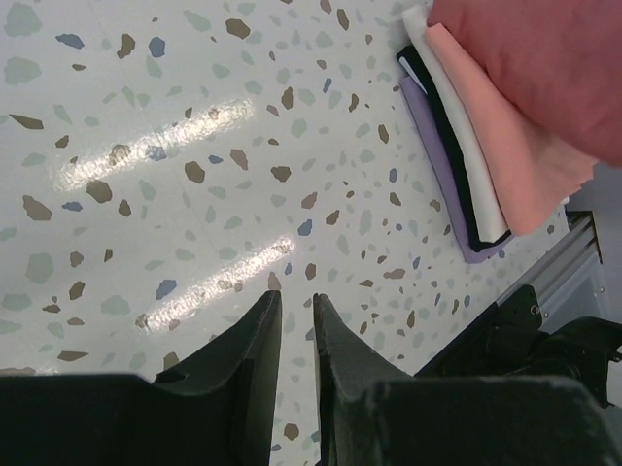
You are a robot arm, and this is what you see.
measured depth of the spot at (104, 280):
0.280 m.
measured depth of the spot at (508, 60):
0.347 m.
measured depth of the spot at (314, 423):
0.377 m.
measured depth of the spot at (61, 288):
0.267 m.
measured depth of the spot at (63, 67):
0.261 m.
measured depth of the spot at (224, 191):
0.322 m.
